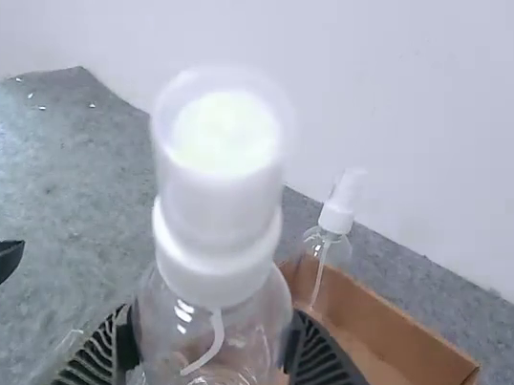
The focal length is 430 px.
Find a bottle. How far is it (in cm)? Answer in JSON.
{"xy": [326, 245], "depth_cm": 31.3}
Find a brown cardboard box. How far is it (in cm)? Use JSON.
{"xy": [421, 377], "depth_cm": 33.8}
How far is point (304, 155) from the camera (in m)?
0.518
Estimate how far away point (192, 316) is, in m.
0.107
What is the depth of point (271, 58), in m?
0.492
